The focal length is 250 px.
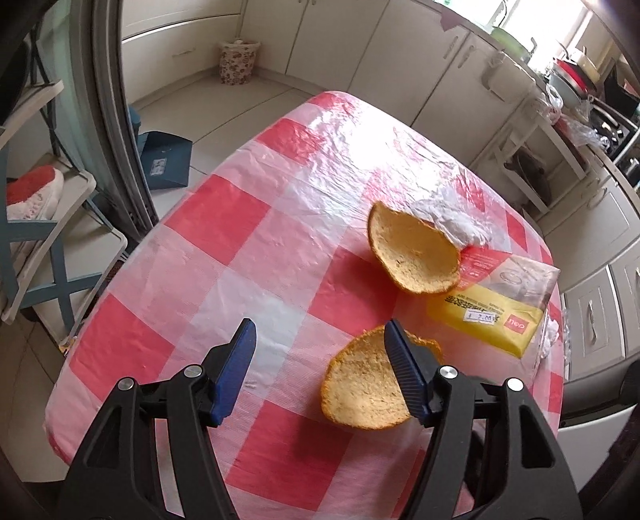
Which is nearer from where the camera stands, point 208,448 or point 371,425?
point 208,448

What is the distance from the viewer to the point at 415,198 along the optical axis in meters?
0.232

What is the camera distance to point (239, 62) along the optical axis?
904 millimetres

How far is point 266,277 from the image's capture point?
0.148m

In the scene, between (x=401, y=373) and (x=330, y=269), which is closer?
(x=401, y=373)

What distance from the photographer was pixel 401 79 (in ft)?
2.864

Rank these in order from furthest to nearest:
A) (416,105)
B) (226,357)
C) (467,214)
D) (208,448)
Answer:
(416,105)
(467,214)
(226,357)
(208,448)

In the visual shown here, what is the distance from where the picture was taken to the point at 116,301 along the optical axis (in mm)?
107

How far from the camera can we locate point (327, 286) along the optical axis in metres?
0.158

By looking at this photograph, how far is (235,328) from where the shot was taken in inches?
5.00

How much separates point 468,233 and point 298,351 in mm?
193

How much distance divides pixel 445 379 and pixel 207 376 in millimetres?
81

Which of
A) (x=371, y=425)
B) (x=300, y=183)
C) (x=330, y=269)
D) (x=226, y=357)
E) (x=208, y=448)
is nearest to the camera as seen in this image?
(x=208, y=448)

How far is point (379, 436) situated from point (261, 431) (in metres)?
0.071

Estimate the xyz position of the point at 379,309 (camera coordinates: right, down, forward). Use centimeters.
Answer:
(4.1, 3.3, 16.1)

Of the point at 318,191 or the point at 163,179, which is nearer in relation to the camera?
the point at 318,191

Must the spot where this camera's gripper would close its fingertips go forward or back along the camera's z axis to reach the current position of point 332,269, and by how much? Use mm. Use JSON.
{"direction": "forward", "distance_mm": 35}

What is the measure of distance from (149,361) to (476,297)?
20.6cm

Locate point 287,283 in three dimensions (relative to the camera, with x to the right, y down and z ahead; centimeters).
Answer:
(-1.9, 1.4, 15.0)

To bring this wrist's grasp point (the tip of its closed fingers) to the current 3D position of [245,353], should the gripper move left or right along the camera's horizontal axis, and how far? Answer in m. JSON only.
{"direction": "left", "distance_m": 0.032}

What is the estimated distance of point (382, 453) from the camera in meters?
0.113

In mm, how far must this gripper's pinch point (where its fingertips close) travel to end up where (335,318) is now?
21

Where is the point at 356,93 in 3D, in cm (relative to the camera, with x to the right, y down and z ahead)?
(18.9, -84.4, 102.8)

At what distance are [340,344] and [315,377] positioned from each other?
2.6cm

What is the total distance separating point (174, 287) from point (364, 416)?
0.127 metres

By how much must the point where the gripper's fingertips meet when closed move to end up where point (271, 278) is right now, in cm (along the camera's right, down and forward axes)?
(-2.8, -2.4, 1.8)

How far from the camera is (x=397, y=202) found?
0.219m
